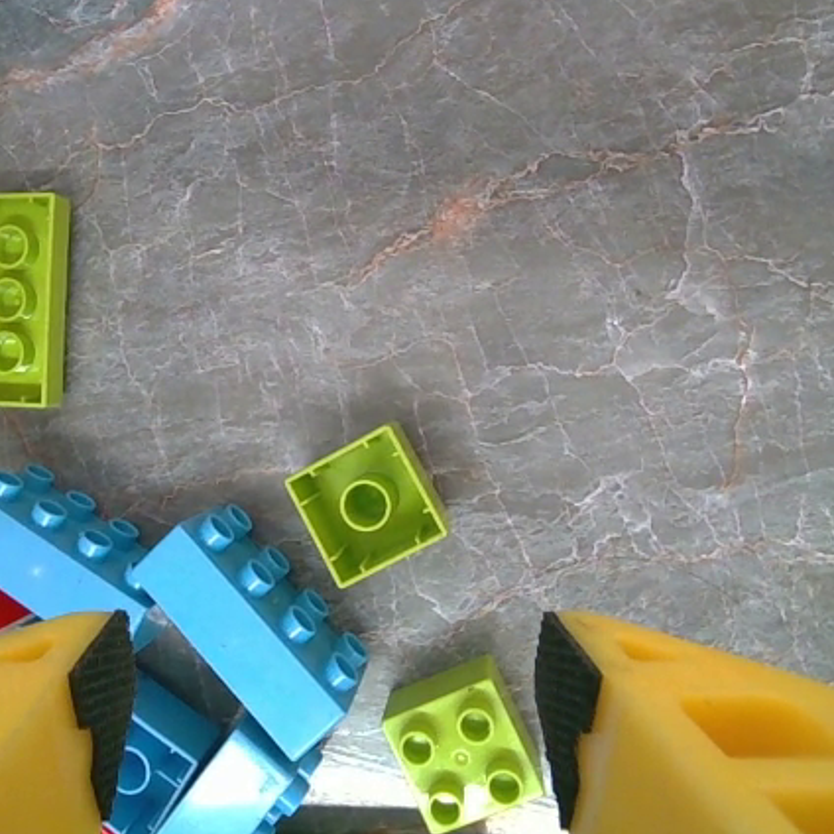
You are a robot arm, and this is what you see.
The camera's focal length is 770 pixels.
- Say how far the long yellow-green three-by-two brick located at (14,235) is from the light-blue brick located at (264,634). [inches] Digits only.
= 5.6
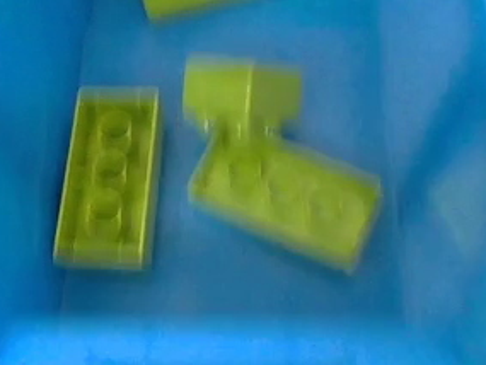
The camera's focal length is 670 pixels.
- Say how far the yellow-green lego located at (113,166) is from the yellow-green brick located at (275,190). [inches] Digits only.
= 2.4
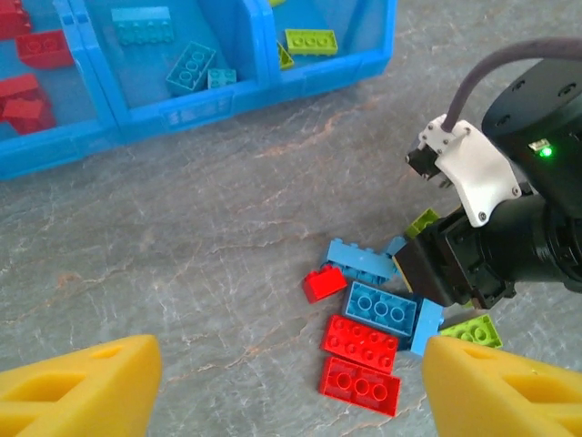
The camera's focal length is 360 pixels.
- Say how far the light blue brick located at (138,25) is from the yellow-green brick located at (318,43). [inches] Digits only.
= 8.4
